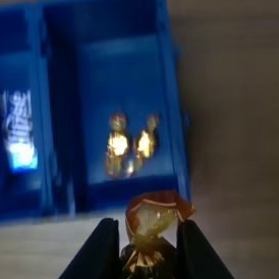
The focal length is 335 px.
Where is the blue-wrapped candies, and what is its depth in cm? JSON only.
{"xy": [15, 130], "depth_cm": 30.0}
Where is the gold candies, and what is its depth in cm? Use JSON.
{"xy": [116, 145], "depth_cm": 29.7}
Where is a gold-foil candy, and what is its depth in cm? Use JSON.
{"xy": [156, 209], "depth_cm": 8.7}
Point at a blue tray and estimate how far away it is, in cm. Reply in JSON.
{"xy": [123, 64], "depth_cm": 31.5}
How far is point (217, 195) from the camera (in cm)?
29.9
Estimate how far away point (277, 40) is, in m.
0.32
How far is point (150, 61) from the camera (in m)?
0.32
